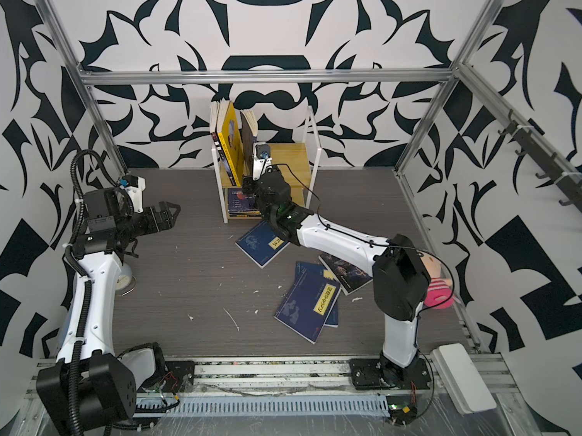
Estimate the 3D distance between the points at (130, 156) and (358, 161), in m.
0.98
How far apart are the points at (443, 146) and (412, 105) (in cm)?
18.0
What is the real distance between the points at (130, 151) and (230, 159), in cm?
61.3
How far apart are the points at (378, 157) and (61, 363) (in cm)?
123.3
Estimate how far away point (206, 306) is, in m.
0.88
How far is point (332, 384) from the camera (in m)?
0.74
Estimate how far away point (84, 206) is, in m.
0.58
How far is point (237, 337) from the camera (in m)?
0.82
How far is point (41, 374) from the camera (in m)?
0.38
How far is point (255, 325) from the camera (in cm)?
84.0
